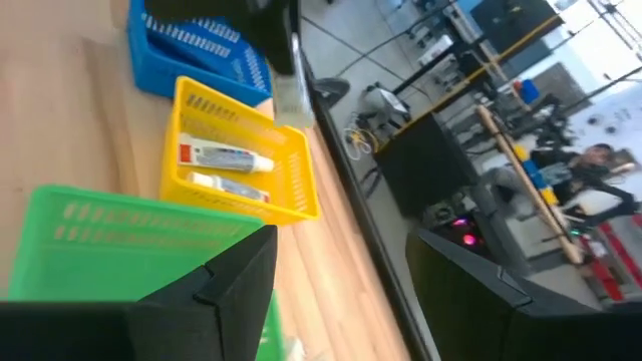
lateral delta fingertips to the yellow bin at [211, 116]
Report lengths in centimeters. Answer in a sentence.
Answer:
Compared with the fingertips, the yellow bin sits off to the side by 11.7 centimetres left.
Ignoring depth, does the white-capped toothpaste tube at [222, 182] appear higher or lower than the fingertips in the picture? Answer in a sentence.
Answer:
The white-capped toothpaste tube at [222, 182] is higher in the picture.
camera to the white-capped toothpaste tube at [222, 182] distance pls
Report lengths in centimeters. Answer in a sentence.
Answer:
The white-capped toothpaste tube at [222, 182] sits 31.4 centimetres from the camera.
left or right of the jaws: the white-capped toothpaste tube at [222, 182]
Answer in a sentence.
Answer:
The side of the gripper that the white-capped toothpaste tube at [222, 182] is on is the left.
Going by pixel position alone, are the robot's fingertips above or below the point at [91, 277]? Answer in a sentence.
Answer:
The robot's fingertips appear above the point at [91, 277] in the picture.
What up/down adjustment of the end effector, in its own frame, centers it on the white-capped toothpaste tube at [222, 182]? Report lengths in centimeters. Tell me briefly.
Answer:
The gripper should go 5.5 centimetres down.
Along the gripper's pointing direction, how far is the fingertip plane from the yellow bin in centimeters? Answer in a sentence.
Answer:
Counting only the direction the gripper points, the yellow bin is ahead of the jaw tips by 22.4 centimetres.
